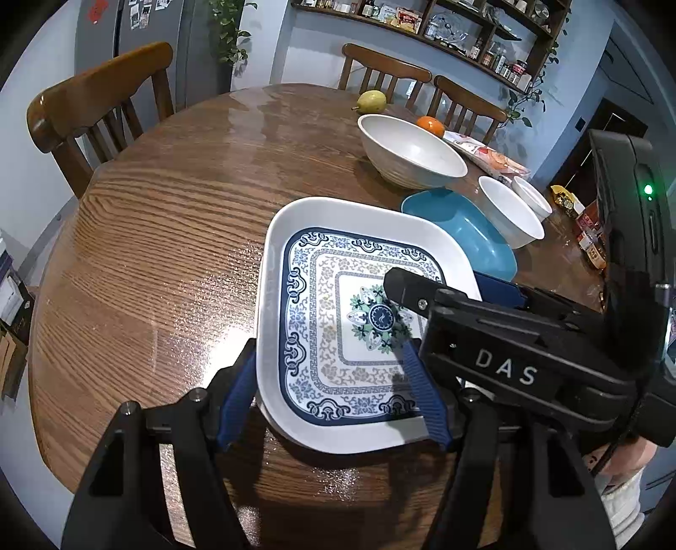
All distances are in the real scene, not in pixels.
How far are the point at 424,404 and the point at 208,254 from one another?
0.166 meters

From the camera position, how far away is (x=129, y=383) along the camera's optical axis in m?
0.104

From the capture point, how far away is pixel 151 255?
0.511 feet

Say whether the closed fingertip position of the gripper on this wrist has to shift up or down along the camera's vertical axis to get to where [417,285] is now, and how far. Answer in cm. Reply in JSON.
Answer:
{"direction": "up", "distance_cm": 3.0}

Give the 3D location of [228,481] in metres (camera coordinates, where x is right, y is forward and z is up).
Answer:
(-0.056, 0.092, -0.104)

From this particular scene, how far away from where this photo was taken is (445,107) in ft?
3.515

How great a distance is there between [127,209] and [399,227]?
239 mm

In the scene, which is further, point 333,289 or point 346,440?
point 333,289

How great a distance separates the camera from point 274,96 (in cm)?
41.7

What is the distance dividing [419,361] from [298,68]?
1556 mm

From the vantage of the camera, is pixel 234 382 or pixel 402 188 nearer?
pixel 234 382

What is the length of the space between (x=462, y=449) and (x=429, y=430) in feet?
0.082

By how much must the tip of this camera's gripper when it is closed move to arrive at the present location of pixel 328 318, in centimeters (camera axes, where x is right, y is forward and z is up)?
(-0.6, 1.1, 1.2)

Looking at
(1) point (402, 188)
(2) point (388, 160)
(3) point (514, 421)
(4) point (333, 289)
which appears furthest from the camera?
(1) point (402, 188)

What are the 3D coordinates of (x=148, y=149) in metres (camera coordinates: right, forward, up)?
(-0.241, 0.231, 0.160)

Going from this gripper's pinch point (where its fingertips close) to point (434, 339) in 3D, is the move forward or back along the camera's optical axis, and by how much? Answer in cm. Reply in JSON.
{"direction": "back", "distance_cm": 5.0}

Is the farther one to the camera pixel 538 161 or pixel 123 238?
pixel 538 161

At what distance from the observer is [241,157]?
0.831ft

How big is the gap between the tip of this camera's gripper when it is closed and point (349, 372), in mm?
17

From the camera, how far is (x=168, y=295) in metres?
0.144

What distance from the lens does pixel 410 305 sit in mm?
124

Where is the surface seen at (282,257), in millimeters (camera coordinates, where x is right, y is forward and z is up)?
(-33, 151, 11)

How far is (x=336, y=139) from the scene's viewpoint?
1.095 ft

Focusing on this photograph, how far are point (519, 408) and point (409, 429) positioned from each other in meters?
0.067

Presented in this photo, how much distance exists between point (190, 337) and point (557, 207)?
903mm

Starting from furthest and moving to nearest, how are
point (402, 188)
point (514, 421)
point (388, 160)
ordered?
point (402, 188) > point (388, 160) > point (514, 421)

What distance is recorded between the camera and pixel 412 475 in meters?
0.116
